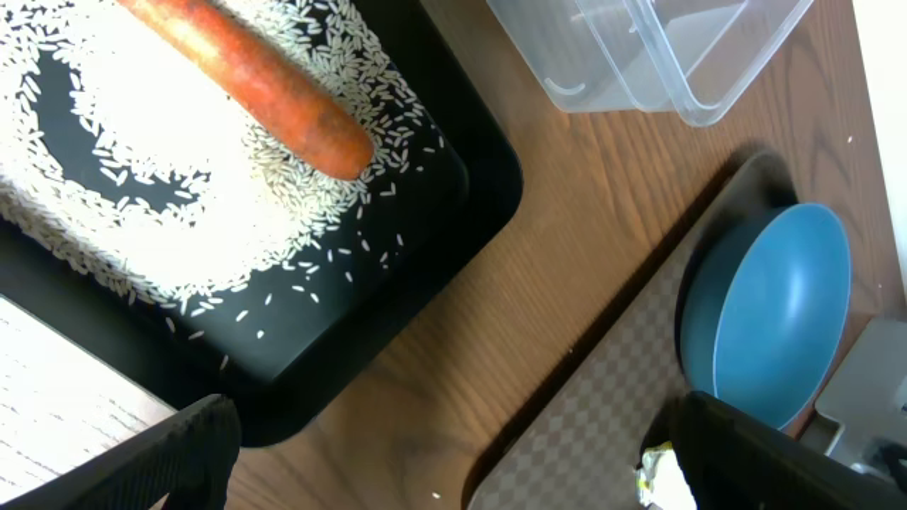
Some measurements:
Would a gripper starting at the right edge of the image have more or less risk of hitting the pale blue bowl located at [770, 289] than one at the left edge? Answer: more
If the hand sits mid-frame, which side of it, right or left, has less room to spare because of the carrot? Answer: left
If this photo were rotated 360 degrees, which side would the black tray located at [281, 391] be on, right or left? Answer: left
